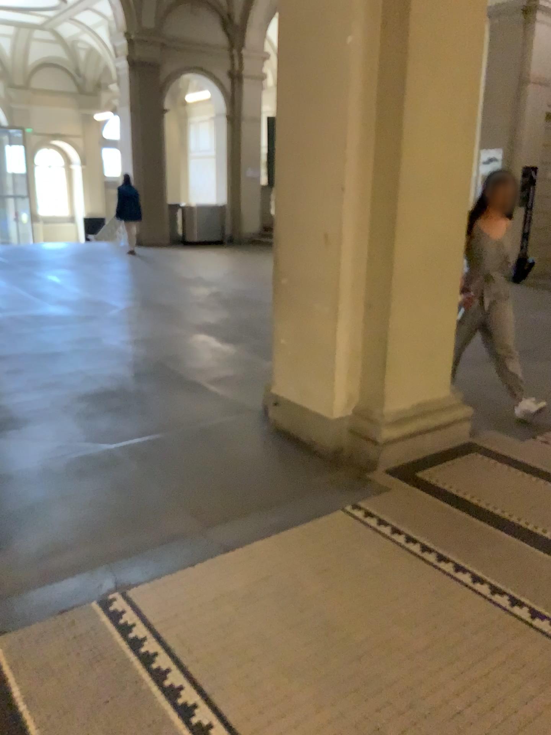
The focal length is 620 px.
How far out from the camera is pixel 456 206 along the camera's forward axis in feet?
10.5

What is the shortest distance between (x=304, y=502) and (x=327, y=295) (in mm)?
1051

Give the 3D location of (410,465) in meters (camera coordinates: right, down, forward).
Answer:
(0.70, 0.52, 3.22)

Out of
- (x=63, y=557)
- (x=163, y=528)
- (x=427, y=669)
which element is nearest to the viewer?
(x=427, y=669)

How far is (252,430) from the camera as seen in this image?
3.71 meters

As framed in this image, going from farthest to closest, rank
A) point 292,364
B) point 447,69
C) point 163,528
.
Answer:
point 292,364
point 447,69
point 163,528

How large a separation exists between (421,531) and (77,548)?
4.60 ft

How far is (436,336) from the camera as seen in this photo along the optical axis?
3324mm

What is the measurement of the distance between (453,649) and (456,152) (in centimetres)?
229

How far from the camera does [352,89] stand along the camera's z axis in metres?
2.88

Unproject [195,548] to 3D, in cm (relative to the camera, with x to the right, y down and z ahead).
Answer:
(-32, 72, 244)

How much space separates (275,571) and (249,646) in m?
0.41

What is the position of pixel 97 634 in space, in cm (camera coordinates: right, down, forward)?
(-56, 85, 194)

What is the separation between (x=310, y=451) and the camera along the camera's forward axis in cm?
343

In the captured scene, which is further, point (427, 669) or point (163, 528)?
point (163, 528)

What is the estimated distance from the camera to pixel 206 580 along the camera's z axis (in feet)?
7.34

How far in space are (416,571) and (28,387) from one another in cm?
310

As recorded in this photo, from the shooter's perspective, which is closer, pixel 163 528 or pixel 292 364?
pixel 163 528

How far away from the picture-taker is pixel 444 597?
2.16m

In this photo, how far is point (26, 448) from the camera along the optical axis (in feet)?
11.1

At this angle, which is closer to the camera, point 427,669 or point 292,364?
point 427,669

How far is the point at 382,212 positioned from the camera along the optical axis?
10.0 ft

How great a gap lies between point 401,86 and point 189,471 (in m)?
2.13
